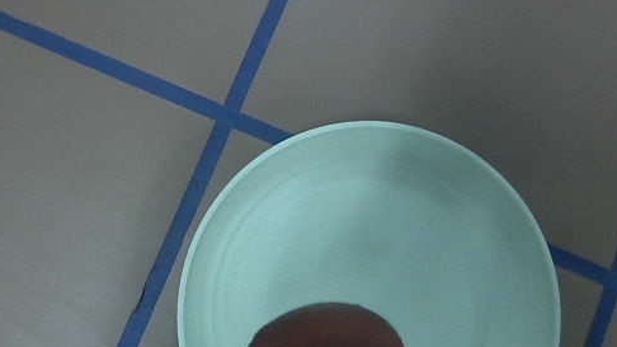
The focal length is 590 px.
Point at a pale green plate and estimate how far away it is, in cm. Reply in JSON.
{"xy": [382, 216], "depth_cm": 32.6}
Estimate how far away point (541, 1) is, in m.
0.343
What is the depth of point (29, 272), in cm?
31.4
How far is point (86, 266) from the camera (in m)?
0.317
